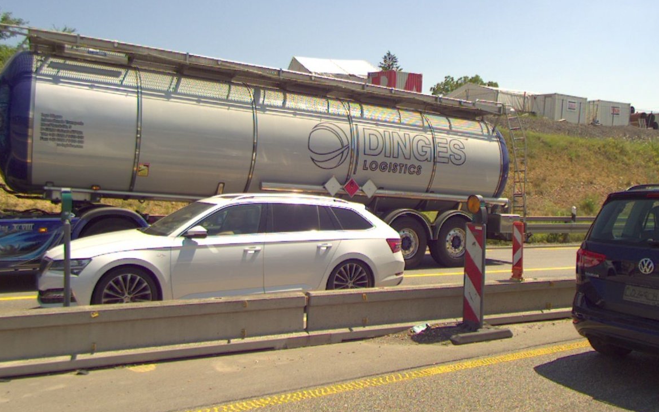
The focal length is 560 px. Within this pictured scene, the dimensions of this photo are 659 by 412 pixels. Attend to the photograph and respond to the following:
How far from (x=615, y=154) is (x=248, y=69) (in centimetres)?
2979

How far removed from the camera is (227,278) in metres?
6.70

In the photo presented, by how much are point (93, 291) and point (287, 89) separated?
5711 mm

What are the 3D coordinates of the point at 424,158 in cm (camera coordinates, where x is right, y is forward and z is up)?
(199, 1176, 97)

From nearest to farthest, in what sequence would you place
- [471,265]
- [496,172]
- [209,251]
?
[471,265], [209,251], [496,172]

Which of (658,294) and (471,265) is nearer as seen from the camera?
(658,294)

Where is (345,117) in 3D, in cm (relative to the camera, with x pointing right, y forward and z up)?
(30, 1093, 166)

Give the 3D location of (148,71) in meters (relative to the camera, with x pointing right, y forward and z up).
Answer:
(-3.09, 9.40, 2.19)

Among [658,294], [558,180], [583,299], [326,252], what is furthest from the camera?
[558,180]

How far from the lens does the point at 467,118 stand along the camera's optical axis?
12.8 meters

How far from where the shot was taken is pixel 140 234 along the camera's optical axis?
6651 millimetres

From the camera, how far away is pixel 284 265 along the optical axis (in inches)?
275

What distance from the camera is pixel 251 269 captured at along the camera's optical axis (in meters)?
6.79

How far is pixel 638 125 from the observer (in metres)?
55.9

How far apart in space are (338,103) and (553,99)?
44496 mm

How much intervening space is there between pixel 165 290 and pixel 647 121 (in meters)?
67.6

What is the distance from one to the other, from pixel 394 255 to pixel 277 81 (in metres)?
5.08

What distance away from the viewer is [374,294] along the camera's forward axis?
5.99 m

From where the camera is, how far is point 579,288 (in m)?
4.09

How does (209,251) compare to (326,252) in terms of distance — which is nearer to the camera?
(209,251)

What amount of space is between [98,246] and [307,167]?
4895mm

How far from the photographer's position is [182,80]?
966 centimetres

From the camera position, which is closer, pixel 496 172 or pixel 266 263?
pixel 266 263
